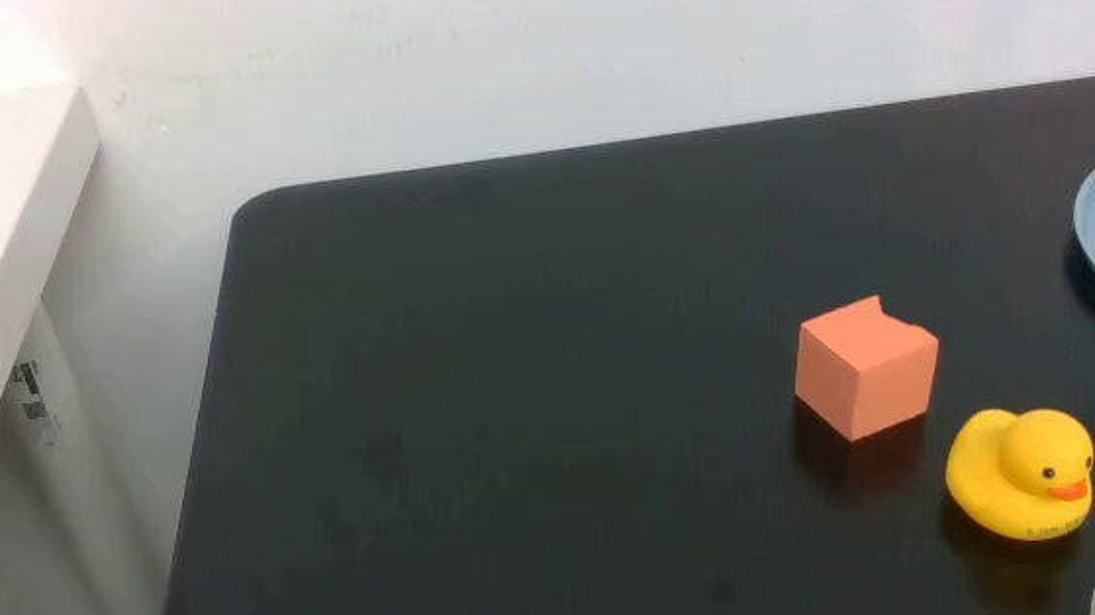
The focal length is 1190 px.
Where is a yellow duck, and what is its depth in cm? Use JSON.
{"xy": [1019, 469], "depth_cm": 41.6}
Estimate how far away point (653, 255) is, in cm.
59.1
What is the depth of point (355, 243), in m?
0.635
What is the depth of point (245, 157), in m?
0.692
